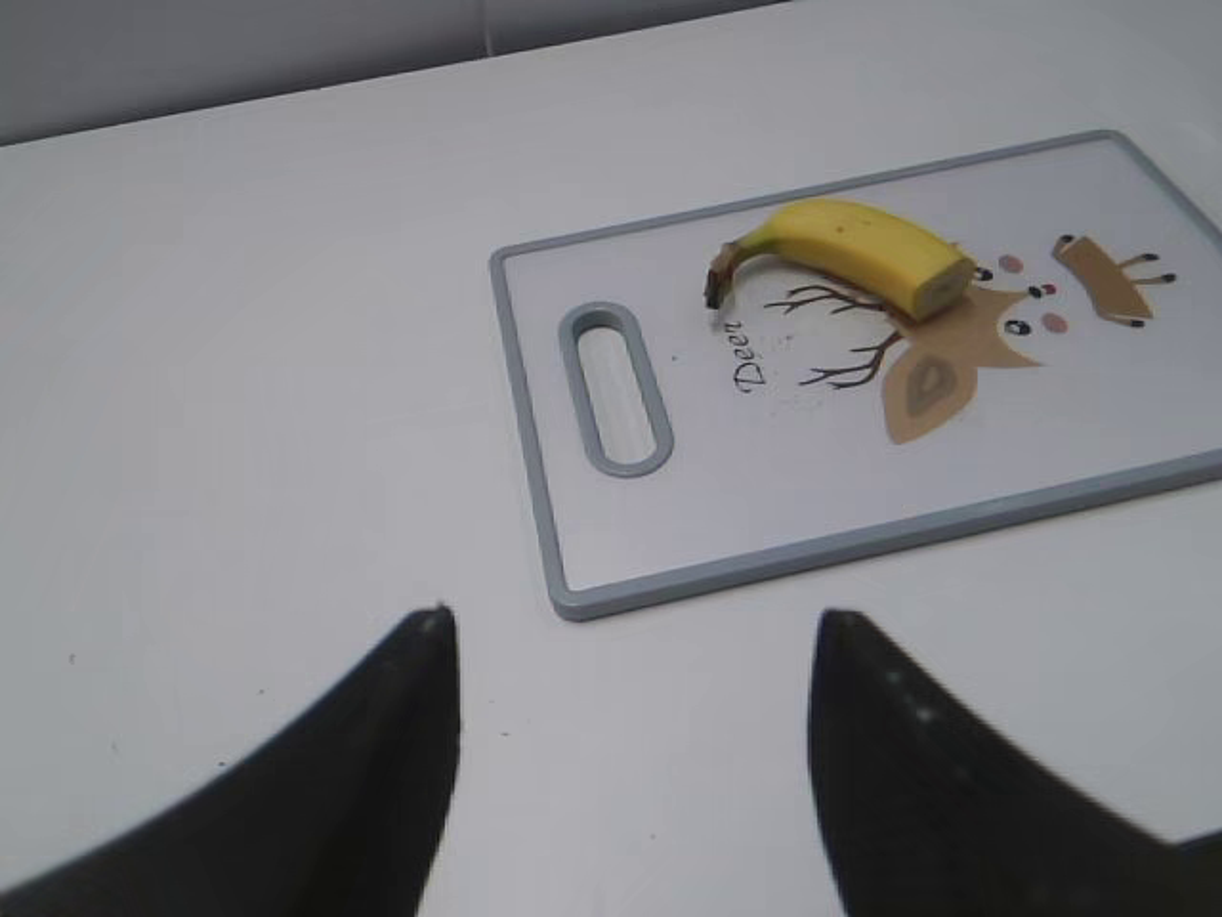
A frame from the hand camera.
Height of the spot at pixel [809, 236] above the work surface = 2.7 centimeters
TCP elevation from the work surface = 22.2 centimeters
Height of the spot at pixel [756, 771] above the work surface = 0.0 centimeters
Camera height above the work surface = 33.5 centimeters
